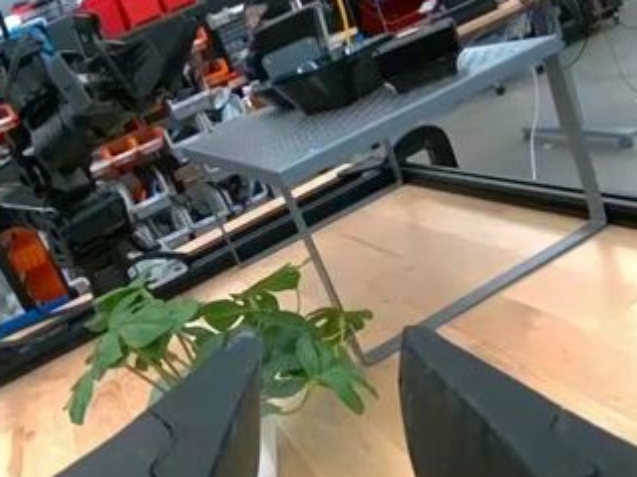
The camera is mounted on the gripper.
Prompt: What is the Euclidean distance between the surface at (396, 268) and the surface at (304, 306)? Give it in inches. Tell me briefly.
Response: Between the surface at (396, 268) and the surface at (304, 306), the distance is 3.5 inches.

Prompt: What is the Euclidean distance between the surface at (444, 354) and the surface at (394, 248)? Give it in inches. Tell me briefly.
Response: Between the surface at (444, 354) and the surface at (394, 248), the distance is 21.2 inches.

Prompt: What is the Euclidean distance between the surface at (26, 98) and the surface at (526, 306)? Give it in inches. Tell me briefly.
Response: Between the surface at (26, 98) and the surface at (526, 306), the distance is 18.4 inches.

Prompt: is the surface at (26, 98) further away than 11 inches from cam
Reply YES or NO.
Response: YES

